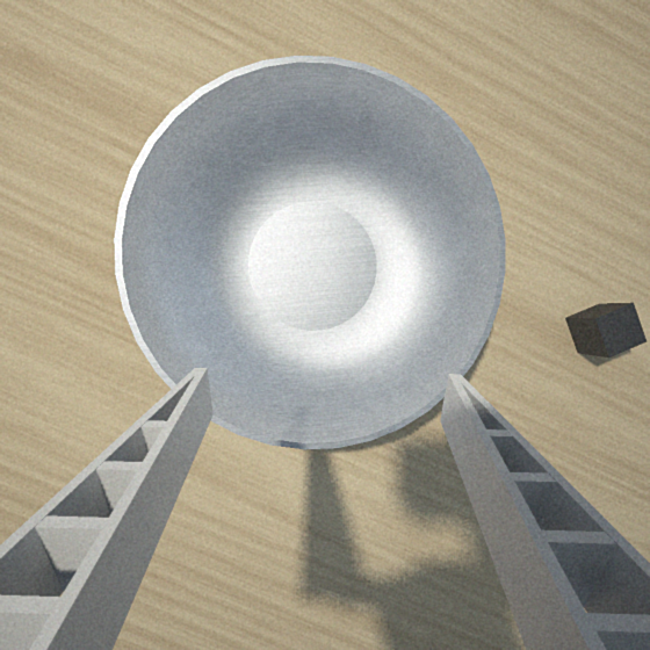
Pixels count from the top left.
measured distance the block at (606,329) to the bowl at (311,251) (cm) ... 17.4
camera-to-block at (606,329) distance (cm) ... 22.1
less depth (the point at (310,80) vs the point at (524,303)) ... point at (310,80)
